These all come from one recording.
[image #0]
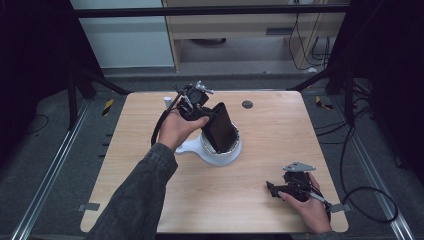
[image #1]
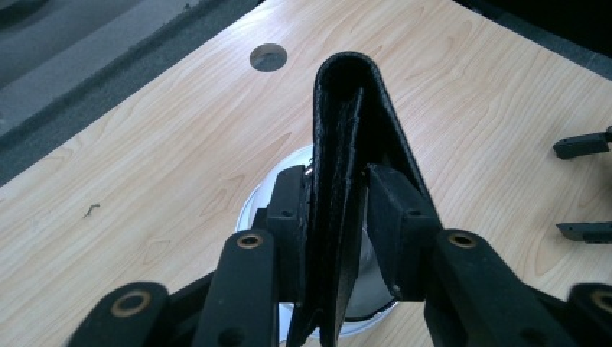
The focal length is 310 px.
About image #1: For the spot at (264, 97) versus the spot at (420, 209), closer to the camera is the spot at (420, 209).
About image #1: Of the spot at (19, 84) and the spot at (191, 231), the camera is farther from the spot at (19, 84).
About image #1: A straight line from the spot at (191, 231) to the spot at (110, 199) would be 10.1 cm long.
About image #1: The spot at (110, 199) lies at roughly 33.3 cm from the camera.
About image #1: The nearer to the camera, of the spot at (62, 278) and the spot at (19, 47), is the spot at (62, 278).
